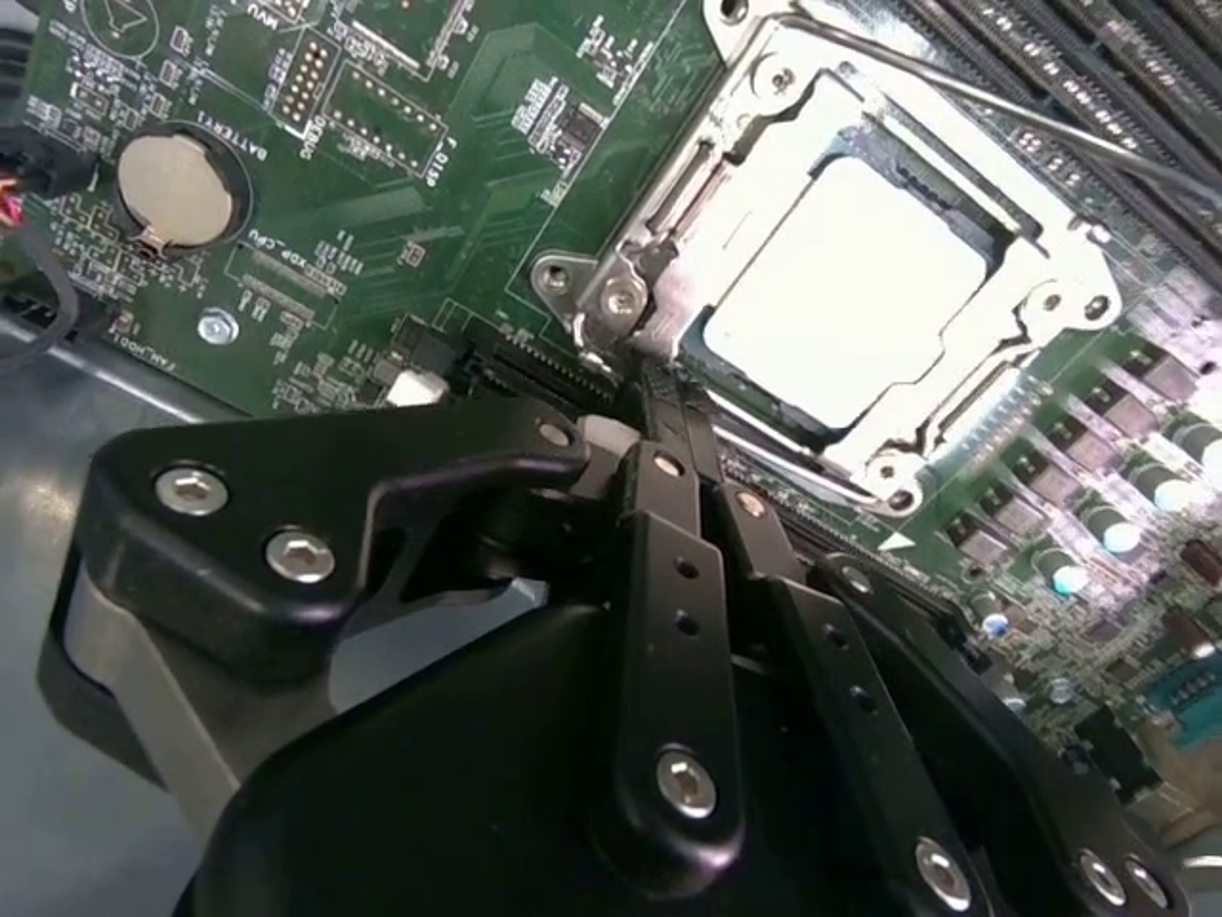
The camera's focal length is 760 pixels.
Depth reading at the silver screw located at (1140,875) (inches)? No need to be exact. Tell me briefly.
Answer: It's about 3 in away.
